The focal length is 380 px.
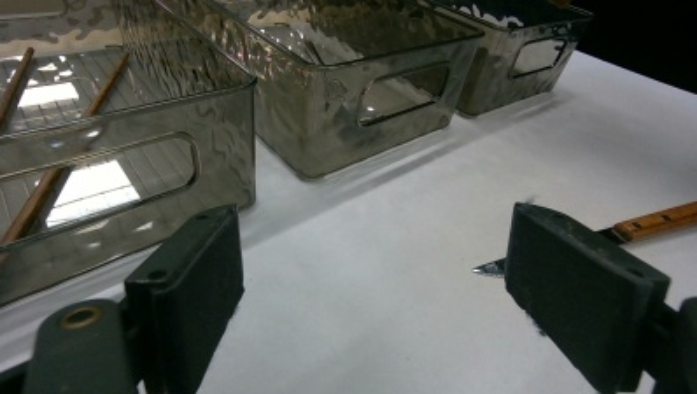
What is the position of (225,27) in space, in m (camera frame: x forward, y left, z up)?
(0.246, 0.080, 0.110)

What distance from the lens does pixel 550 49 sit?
1.137 feet

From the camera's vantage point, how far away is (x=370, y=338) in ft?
0.546

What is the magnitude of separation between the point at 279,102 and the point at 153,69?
138 mm

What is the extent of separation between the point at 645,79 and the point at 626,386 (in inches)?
21.74

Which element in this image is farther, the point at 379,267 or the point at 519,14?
the point at 519,14

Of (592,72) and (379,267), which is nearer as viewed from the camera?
(379,267)

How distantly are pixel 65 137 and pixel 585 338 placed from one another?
0.164m

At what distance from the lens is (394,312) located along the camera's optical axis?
0.585ft

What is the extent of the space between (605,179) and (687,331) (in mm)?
272

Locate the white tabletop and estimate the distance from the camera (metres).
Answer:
(393, 338), 0.168 metres

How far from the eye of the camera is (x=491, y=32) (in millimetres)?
286

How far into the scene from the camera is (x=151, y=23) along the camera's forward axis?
26.4 centimetres

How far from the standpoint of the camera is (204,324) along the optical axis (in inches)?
2.88

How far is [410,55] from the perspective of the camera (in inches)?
8.97

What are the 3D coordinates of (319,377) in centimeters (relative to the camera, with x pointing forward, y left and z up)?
(15.1, 1.2, -7.2)

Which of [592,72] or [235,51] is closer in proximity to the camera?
[235,51]

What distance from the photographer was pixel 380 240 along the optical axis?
0.695 ft
